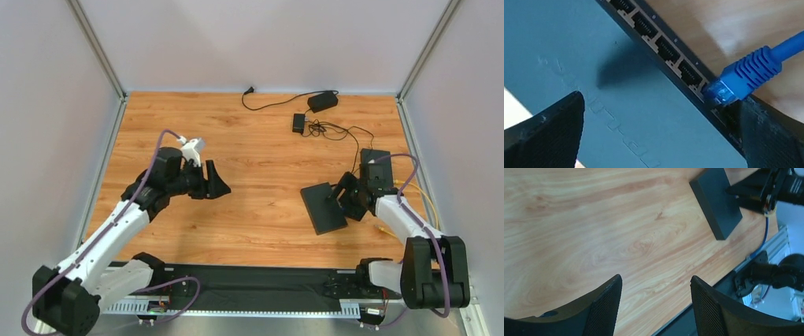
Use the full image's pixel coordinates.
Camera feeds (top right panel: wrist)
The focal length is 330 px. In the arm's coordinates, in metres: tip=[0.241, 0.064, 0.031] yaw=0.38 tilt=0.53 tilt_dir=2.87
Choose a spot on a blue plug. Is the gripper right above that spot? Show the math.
Blue plug: pixel (742, 75)
Where the gripper would land: (660, 97)
Offset right in the image ≈ 0.035 m
Offset up in the image ≈ 0.024 m
Image right, in the arm's axes = (cos(yaw), sin(yaw)) = (cos(0.38), sin(0.38)) = (0.929, 0.371)
Image up, in the arm's axes = (-sin(yaw), cos(yaw)) = (-0.371, 0.929)
Move = offset right * image right + offset up * image up = 0.035 * (0.929, 0.371) + 0.024 * (-0.371, 0.929) = (0.024, 0.035) m
Goal = tip + move = (0.241, 0.064) + (0.024, 0.035) = (0.265, 0.099) m
Length of the move = sqrt(0.024^2 + 0.035^2) = 0.042 m
Lined up (within 0.02 m)? 0.042 >= 0.02, so no
